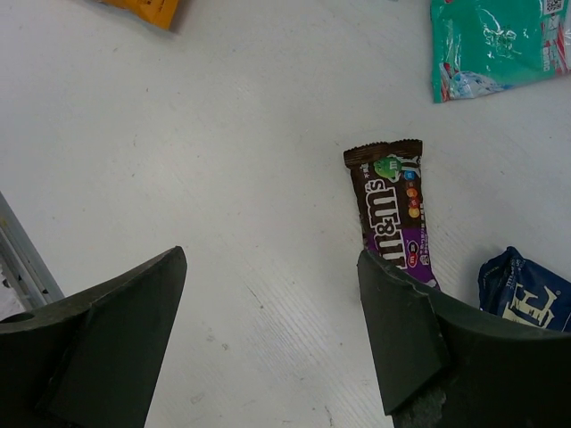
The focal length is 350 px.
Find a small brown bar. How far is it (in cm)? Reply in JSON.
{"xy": [391, 209], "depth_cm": 26.7}
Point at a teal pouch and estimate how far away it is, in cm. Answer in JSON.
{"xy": [495, 40], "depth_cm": 26.1}
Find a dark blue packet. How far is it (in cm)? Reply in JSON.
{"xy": [526, 293], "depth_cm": 23.8}
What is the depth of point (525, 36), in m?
0.252
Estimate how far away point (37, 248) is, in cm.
36.5
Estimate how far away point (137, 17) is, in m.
0.373
